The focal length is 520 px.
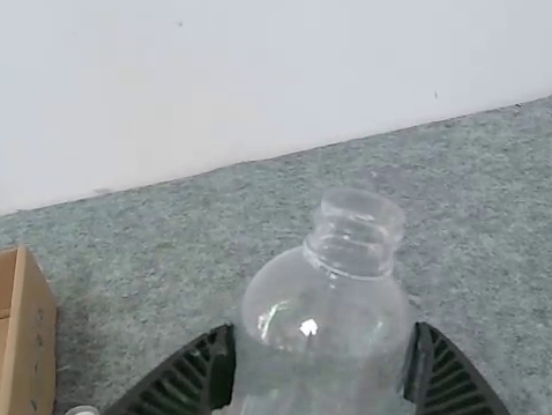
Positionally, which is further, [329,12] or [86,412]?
[329,12]

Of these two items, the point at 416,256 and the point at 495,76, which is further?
the point at 495,76

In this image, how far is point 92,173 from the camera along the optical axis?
1.532ft

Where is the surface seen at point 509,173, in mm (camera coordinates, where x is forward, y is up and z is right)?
(430, 28, 197)

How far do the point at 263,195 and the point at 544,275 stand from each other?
224mm

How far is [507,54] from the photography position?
1.652 feet

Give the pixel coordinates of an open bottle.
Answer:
(332,268)

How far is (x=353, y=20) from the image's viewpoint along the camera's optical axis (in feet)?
1.480

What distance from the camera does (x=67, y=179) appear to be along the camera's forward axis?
18.29 inches

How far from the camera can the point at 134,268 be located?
0.386m

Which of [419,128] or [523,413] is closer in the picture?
[523,413]

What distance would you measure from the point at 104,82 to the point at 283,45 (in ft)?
0.485

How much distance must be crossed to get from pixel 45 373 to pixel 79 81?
23.1 centimetres

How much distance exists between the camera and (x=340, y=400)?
129 millimetres

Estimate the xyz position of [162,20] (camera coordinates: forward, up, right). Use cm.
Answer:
(41.6, 14.3, -8.7)

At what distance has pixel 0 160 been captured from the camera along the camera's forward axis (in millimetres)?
442

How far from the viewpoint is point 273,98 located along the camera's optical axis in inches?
18.59

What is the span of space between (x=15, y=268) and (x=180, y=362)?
0.800 ft
